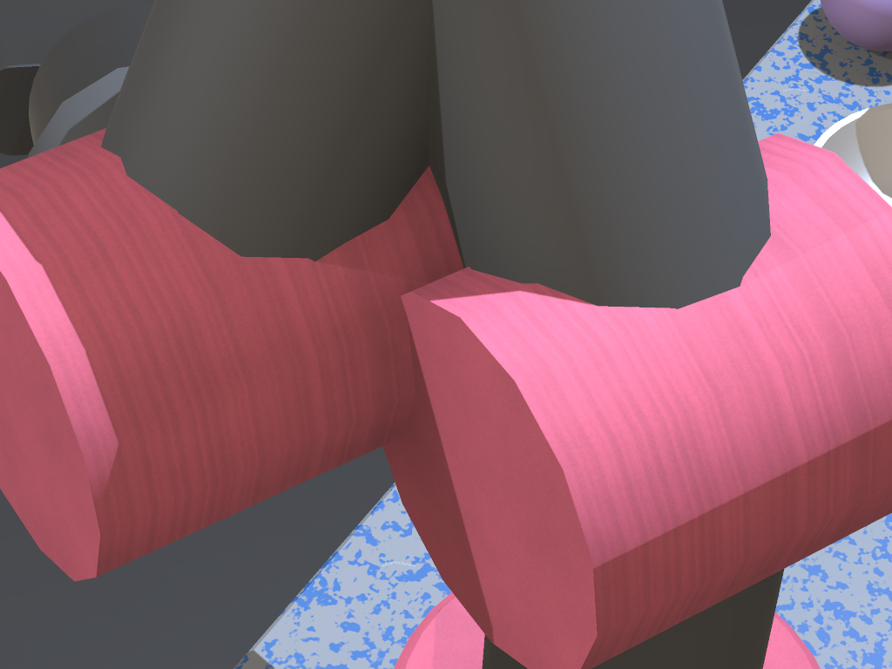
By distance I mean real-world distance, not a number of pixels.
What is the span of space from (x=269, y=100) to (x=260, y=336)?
0.06 meters

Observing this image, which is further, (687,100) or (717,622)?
(717,622)

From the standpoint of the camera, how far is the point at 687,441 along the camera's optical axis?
1.956 ft

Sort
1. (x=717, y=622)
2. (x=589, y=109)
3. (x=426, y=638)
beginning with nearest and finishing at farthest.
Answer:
(x=589, y=109) < (x=717, y=622) < (x=426, y=638)

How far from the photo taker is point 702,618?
0.66m

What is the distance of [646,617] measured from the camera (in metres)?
0.61

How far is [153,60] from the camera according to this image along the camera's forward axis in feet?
2.01

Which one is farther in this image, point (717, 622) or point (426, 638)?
point (426, 638)

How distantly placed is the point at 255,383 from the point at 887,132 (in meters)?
0.43

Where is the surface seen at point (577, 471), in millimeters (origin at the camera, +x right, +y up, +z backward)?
(30, -32, -583)

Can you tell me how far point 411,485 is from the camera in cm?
66.8

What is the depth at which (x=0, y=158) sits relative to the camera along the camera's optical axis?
6.669 ft

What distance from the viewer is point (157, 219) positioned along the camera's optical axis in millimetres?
606

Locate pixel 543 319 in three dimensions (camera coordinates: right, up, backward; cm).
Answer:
(2.3, 0.4, -60.0)

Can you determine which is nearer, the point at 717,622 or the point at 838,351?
the point at 838,351

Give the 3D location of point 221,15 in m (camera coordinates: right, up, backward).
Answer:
(-0.053, 0.076, -0.596)

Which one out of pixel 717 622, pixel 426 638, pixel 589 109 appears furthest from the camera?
pixel 426 638

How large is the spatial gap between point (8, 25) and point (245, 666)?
21.7 cm

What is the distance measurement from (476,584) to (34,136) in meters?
0.20

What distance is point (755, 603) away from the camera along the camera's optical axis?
2.199ft

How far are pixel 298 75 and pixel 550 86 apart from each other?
0.06 meters

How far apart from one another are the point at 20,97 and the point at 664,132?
24.3cm

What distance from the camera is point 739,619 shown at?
2.190 ft
